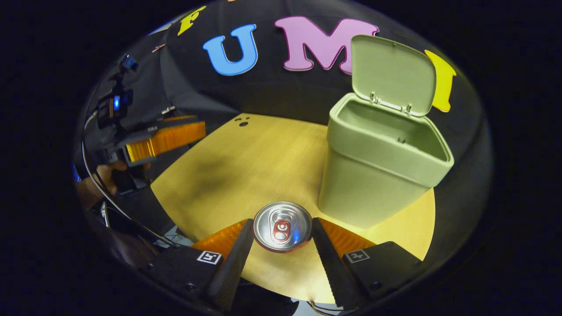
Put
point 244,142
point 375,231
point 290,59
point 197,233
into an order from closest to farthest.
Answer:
point 375,231
point 197,233
point 290,59
point 244,142

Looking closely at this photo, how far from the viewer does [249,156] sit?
0.536 m

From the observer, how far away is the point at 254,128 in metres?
0.700

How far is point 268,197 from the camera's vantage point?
1.268 ft

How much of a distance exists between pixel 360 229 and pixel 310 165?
27.7 centimetres

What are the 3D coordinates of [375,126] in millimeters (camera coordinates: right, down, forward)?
(237, -106, 289)

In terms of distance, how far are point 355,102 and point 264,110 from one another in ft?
1.888

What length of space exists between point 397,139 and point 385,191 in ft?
0.702

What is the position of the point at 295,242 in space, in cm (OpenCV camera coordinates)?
(1.5, 8.6, 11.7)

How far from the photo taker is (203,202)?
1.278 feet

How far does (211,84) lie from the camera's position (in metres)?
0.642

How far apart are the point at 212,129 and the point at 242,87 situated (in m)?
0.420

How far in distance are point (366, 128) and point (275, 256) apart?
16.34 inches

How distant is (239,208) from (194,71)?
33.95 inches

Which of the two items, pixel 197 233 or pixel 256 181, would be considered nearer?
pixel 197 233

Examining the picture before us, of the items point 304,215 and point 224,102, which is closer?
point 304,215

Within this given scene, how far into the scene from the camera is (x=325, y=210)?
1.023 feet

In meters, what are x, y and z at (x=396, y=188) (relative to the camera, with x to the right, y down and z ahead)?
(0.155, 0.037, 0.140)

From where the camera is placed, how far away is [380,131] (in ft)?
0.939

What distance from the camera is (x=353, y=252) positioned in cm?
6.4

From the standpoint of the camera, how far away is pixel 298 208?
0.138 metres

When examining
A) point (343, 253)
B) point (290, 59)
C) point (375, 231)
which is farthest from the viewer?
point (290, 59)
